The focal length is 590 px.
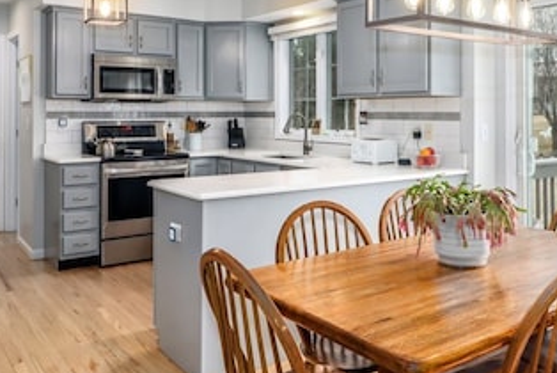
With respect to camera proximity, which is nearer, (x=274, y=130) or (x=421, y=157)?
(x=421, y=157)

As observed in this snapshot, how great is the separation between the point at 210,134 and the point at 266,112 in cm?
68

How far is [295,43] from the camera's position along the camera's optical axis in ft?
19.2

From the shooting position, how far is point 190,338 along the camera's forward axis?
3125mm

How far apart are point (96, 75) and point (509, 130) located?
3.54 meters

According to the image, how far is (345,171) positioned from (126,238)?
2.30 metres

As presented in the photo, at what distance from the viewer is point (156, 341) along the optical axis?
11.8 feet

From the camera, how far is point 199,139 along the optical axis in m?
6.09

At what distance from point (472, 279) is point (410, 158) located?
2.38 meters

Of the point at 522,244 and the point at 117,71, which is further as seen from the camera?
the point at 117,71

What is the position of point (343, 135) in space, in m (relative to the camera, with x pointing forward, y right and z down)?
(5.18, 0.58, -0.46)

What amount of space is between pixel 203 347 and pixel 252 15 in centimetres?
361

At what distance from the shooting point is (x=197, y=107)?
6.27 meters

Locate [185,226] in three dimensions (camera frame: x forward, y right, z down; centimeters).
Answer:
(310, -46, 19)

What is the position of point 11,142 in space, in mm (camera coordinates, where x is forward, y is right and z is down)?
(6501, -2792, -492)

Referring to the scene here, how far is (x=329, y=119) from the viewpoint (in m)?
5.37

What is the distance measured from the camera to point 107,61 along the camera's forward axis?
17.6 feet

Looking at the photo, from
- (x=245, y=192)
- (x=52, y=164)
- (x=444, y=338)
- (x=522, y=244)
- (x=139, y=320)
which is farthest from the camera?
(x=52, y=164)

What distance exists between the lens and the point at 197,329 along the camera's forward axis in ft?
9.99

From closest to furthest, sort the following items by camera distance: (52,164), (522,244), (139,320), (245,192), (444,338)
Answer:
(444,338) < (522,244) < (245,192) < (139,320) < (52,164)

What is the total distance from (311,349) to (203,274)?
2.39 feet

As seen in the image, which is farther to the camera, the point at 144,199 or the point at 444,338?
the point at 144,199

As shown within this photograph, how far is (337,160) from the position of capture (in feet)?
15.7
